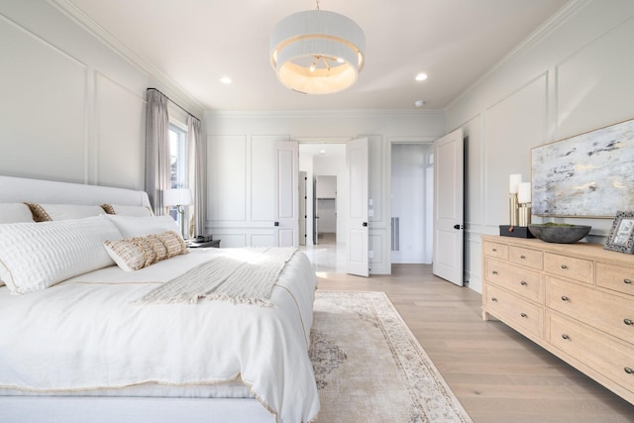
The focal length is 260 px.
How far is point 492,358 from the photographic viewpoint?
80.6 inches

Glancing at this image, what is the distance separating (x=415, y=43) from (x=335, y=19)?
1564 mm

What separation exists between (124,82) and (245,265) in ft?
8.70

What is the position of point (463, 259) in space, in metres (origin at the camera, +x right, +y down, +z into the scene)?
(2.22, 0.72, 3.93)

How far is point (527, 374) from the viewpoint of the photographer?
1850 millimetres

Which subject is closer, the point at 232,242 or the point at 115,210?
the point at 115,210

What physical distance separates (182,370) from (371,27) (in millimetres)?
3023

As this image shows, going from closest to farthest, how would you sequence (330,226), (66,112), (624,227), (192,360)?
(192,360)
(624,227)
(66,112)
(330,226)

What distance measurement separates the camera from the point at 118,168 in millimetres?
2809

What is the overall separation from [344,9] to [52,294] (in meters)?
2.82

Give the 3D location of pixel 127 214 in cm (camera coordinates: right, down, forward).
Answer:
(-180, 3, 246)

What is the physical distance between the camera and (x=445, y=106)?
177 inches

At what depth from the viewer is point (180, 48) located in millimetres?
2859

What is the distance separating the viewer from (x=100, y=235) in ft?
5.68

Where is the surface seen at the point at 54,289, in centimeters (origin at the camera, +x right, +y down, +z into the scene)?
(-127, 38, 125)

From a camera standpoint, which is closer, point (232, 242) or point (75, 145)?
point (75, 145)

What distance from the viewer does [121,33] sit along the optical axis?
8.57 feet

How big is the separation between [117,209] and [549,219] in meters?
4.10

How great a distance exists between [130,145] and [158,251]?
1720mm

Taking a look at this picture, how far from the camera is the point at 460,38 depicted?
8.79 feet

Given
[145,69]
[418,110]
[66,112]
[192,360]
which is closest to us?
[192,360]

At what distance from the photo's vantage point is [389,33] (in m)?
2.58

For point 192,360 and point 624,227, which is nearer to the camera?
point 192,360
